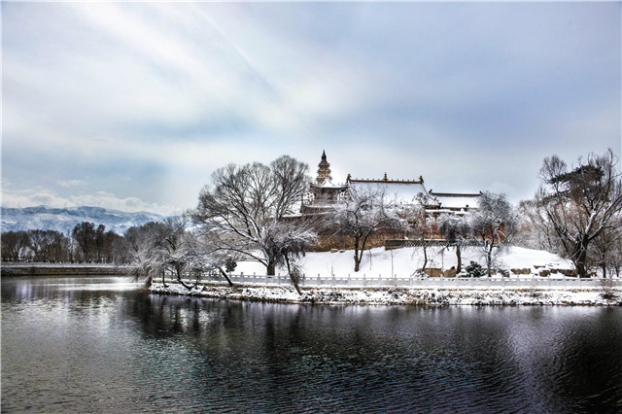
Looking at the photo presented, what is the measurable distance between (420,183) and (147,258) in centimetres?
3825

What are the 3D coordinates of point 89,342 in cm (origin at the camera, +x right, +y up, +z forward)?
(-904, -554, 1739)

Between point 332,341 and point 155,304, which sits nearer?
point 332,341

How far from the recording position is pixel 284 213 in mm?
42062

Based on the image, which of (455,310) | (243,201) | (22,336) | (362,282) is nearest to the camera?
(22,336)

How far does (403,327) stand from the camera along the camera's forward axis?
20.9m

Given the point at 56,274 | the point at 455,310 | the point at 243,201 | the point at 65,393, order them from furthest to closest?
the point at 56,274 → the point at 243,201 → the point at 455,310 → the point at 65,393

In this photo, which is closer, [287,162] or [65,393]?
[65,393]

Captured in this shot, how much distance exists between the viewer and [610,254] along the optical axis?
121ft

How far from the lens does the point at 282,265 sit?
34.2 meters

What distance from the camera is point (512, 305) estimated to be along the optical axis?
29.2 m

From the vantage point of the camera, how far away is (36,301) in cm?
3025

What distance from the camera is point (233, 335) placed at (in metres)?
19.0

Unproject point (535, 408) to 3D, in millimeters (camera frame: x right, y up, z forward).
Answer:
(5902, -5290, 11156)

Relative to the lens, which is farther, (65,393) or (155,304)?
(155,304)

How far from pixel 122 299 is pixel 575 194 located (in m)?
37.8

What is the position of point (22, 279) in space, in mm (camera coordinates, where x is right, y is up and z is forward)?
(-38090, -9571, 56219)

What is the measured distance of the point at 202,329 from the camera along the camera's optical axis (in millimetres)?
20328

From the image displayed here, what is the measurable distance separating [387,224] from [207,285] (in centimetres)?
1884

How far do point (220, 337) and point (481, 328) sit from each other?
1240cm

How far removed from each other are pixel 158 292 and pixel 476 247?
31.8 m

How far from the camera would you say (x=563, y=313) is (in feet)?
85.4

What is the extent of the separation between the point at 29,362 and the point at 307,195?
148 ft
